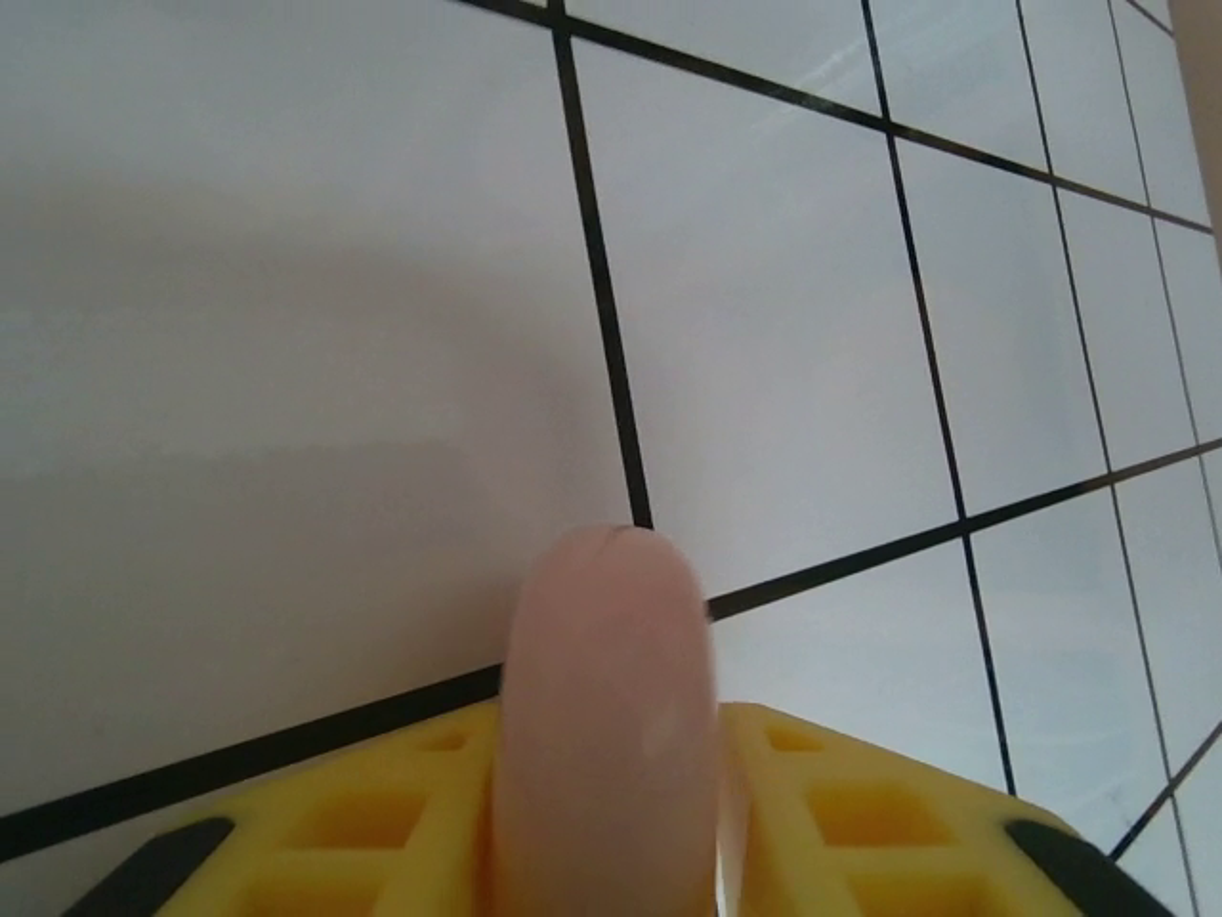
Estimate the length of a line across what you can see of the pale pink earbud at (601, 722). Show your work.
Real span: about 2.3 cm
Opposite edges: (503, 722), (715, 722)
Span in pixels = 715 - 503 = 212 px
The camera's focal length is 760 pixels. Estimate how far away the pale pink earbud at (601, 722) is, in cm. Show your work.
Depth = focal length * real span / span in pixels = 760 * 2.3 / 212 = 8.2 cm
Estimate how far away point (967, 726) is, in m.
0.17
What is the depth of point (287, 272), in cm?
9.2
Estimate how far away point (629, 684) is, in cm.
7.7
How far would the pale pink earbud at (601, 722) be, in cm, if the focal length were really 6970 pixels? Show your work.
Depth = focal length * real span / span in pixels = 6970 * 2.3 / 212 = 75.6 cm
